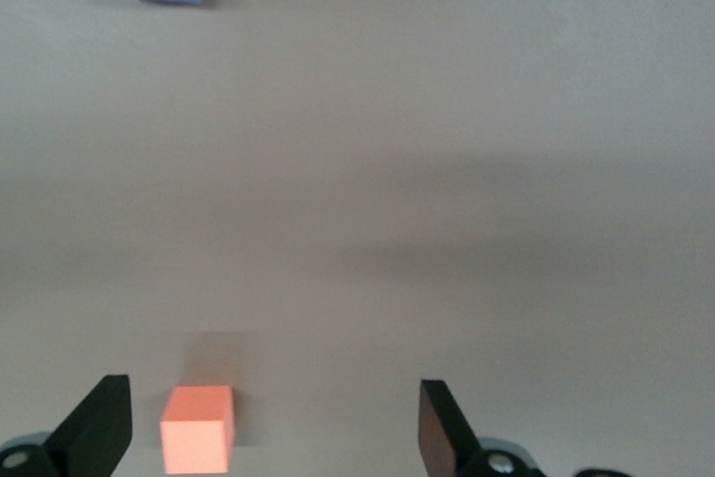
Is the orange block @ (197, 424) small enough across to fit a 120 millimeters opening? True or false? true
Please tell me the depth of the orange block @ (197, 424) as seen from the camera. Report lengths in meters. 0.481 meters
